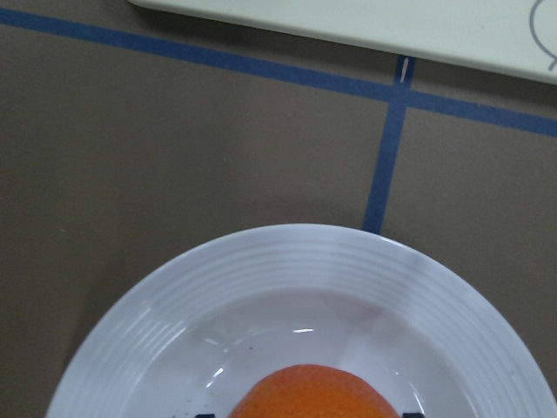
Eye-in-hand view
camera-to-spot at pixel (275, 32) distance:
23.5cm
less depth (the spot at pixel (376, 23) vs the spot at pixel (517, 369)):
The spot at pixel (517, 369)
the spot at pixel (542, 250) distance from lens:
21.3cm
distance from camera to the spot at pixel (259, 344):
20.2cm
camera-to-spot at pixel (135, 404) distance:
18.5cm
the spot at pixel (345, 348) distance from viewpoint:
20.0cm
